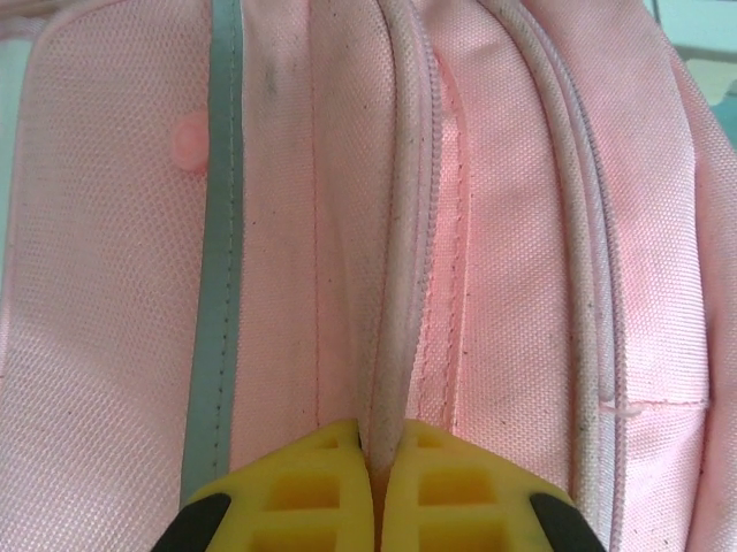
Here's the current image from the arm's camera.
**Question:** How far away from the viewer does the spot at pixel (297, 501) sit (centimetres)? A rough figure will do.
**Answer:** About 7 cm.

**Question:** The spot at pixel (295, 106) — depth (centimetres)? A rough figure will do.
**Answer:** It's about 10 cm away.

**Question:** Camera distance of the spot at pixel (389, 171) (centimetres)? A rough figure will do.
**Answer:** Approximately 9 cm.

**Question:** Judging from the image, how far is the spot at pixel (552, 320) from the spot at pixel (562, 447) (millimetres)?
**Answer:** Approximately 28 mm.

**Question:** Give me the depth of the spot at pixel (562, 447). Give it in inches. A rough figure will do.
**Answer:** Approximately 4 in.

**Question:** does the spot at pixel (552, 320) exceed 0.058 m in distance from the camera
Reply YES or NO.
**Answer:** YES

